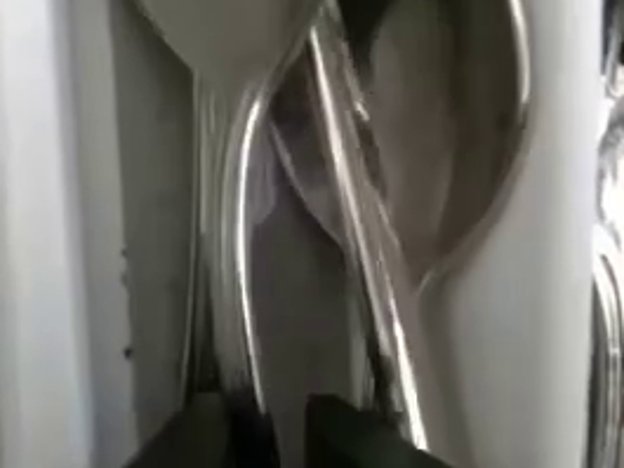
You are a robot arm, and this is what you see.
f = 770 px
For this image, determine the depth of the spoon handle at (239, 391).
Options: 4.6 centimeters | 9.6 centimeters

9.6 centimeters

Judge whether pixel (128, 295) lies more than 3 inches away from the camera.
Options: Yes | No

Yes

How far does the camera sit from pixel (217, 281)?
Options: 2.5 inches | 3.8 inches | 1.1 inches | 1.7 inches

3.8 inches

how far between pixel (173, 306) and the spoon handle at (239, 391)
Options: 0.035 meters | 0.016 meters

0.016 meters

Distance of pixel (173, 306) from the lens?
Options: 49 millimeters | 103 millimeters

103 millimeters

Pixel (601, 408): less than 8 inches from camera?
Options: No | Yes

Yes

